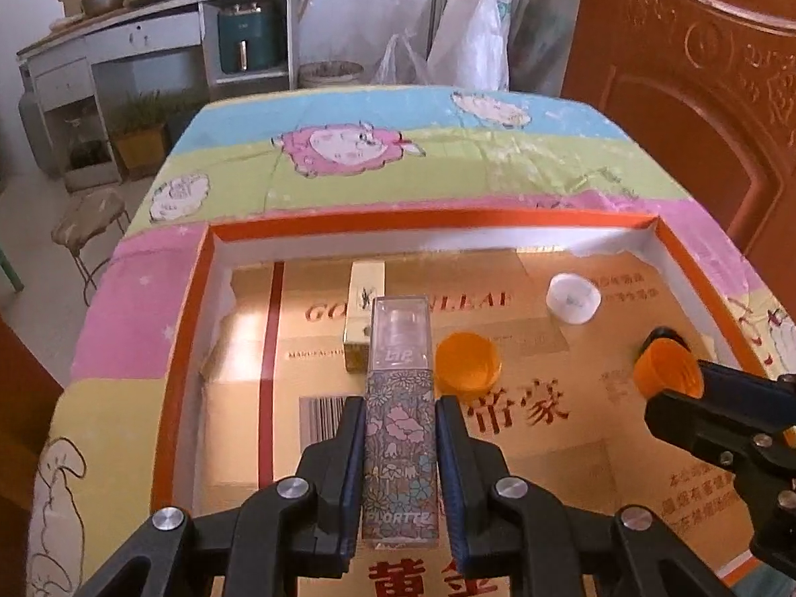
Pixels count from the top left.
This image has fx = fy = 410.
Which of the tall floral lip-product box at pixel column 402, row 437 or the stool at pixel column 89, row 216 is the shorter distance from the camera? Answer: tall floral lip-product box
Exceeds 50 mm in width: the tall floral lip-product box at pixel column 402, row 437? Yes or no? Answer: no
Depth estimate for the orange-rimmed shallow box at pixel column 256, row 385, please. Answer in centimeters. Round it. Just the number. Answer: 18
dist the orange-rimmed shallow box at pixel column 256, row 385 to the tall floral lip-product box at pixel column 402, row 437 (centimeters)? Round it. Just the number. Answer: 10
